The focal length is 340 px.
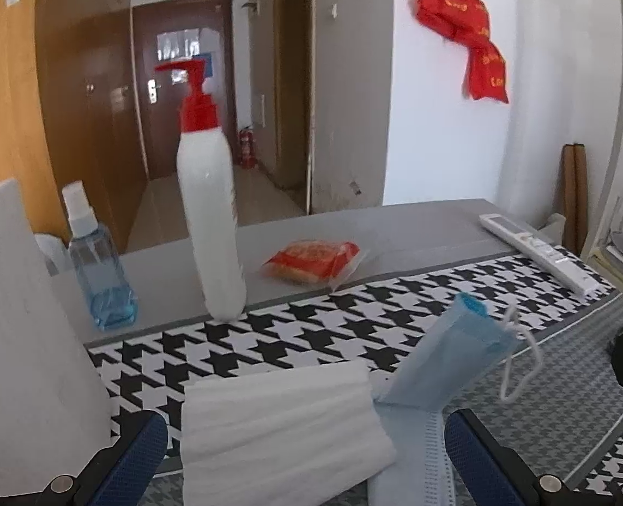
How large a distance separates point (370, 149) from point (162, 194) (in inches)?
87.81

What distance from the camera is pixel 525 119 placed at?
4.662 ft

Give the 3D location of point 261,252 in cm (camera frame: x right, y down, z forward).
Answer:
(-5.3, -0.1, 35.8)

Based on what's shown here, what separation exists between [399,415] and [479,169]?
159.8 cm

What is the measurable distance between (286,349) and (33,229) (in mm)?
1312

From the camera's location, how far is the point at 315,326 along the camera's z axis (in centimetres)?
25.7

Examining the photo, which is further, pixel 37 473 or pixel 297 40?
pixel 297 40

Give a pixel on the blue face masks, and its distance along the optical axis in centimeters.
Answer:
[417, 475], 13.9 centimeters

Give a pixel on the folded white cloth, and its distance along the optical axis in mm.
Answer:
[281,445], 159 mm

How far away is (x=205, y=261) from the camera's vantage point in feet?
0.769

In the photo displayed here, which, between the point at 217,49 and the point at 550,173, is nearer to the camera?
the point at 550,173

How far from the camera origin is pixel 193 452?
15.4 cm

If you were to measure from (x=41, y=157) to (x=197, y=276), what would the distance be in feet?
3.624

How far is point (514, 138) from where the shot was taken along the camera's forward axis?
145.6 centimetres

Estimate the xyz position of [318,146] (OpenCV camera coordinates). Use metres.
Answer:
(0.040, -0.635, 1.935)

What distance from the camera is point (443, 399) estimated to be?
0.171 metres

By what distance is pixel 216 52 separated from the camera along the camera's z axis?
2998 mm

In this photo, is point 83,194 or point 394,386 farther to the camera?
point 83,194

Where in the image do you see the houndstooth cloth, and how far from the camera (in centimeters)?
(357, 327), 25.7 centimeters

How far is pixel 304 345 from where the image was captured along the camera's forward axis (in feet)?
0.786
